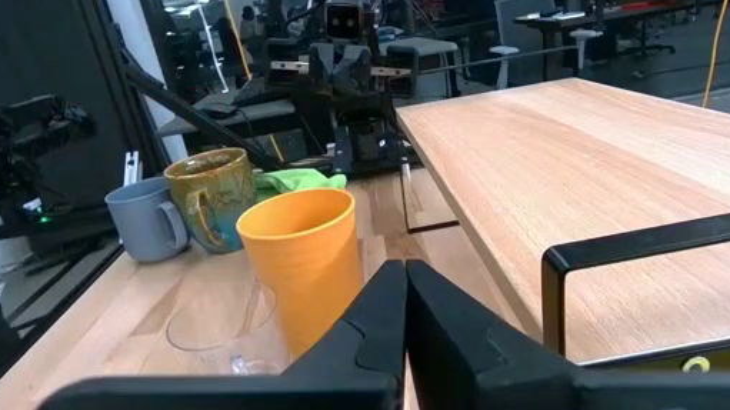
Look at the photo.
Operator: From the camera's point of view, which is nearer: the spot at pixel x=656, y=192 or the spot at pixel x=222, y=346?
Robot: spot at pixel x=656, y=192
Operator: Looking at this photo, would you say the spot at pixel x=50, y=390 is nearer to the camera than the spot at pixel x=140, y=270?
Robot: yes
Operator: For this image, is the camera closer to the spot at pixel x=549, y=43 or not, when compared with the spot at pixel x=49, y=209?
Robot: no
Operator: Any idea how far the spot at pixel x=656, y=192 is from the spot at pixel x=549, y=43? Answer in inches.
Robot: 114.8
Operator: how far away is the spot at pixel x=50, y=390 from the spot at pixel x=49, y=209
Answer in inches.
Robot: 24.2
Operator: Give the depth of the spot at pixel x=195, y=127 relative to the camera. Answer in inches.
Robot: 34.3
